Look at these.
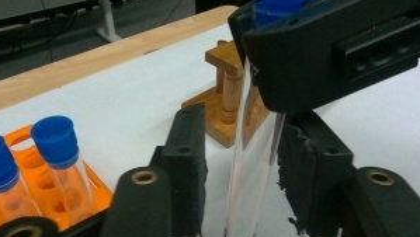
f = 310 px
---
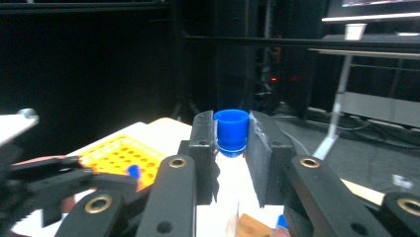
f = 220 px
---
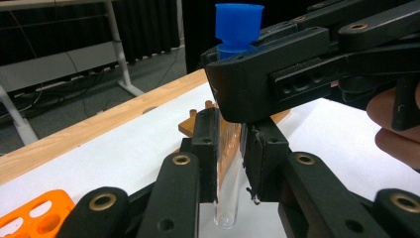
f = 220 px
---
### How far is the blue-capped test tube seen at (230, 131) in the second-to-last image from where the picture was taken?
Roughly 0.094 m from the viewpoint.

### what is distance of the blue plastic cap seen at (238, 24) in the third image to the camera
0.068 m.

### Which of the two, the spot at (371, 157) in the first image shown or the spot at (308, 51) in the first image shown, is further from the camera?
the spot at (371, 157) in the first image shown

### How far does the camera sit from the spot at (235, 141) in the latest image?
Roughly 0.081 m from the viewpoint.

